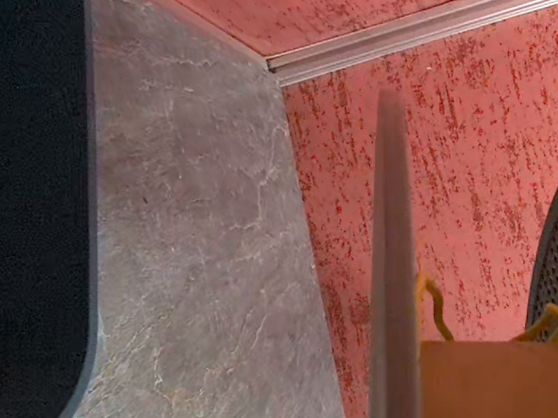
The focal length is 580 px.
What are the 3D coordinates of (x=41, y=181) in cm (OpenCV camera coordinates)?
(-10.6, -1.3, 29.9)

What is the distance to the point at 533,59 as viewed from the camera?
28.48 inches

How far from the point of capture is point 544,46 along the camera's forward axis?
718 mm

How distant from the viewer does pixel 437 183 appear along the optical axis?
77.3cm

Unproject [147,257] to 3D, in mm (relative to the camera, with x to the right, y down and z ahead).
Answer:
(-87, 31, 440)

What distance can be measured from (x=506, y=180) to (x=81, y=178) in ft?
1.955

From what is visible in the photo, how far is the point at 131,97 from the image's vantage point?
0.462 meters

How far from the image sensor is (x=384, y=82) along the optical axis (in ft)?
2.622

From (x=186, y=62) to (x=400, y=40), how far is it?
1.124 ft

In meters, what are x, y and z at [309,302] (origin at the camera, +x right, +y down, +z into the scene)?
(0.043, 0.105, 0.712)

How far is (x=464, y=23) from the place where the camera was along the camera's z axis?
73.5cm

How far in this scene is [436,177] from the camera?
0.773 m

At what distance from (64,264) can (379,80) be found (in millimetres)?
600

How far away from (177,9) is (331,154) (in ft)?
1.077

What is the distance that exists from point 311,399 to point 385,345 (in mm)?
611

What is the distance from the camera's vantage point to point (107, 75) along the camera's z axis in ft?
1.453

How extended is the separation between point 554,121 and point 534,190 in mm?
91

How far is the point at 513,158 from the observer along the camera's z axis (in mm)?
734

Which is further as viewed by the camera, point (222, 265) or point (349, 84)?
point (349, 84)
